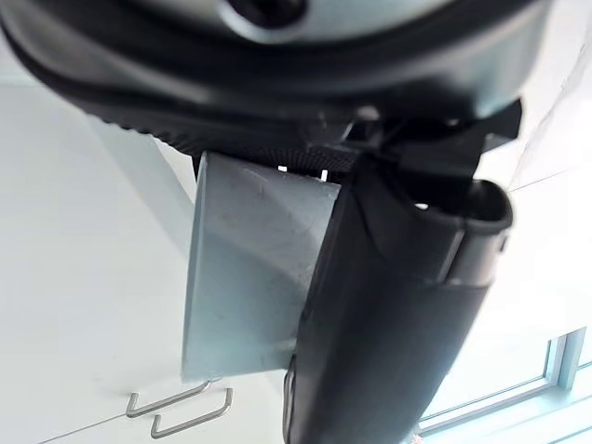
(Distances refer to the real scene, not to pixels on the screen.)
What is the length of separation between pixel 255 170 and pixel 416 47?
0.213 feet

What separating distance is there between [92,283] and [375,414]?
0.425m

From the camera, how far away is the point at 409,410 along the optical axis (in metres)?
0.069

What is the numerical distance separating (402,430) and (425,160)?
0.228ft

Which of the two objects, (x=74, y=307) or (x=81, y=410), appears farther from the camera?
(x=81, y=410)

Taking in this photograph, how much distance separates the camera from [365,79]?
0.156ft

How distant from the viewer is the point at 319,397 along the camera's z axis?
3.00 inches

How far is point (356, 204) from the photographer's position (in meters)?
0.062

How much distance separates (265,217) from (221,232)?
0.62 inches

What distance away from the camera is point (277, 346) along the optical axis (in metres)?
0.098

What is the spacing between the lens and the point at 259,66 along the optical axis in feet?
0.155

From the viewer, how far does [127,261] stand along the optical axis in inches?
14.66

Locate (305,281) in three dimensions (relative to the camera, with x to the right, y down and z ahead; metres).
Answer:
(0.003, 0.021, 0.099)

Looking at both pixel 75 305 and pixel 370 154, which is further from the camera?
pixel 75 305

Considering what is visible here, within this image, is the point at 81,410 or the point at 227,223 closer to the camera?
the point at 227,223

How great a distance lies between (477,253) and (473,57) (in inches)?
1.31

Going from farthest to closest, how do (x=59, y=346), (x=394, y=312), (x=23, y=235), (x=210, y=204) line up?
(x=59, y=346) → (x=23, y=235) → (x=210, y=204) → (x=394, y=312)

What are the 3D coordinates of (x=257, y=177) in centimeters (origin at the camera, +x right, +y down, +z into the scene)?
(-1.3, -1.6, 10.0)

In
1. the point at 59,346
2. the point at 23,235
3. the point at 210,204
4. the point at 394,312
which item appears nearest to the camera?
the point at 394,312

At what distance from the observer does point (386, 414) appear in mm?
70

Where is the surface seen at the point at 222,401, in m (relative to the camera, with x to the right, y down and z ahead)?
(-0.128, 0.317, 0.493)

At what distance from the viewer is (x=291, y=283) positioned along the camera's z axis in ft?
0.322

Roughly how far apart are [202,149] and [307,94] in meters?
0.052
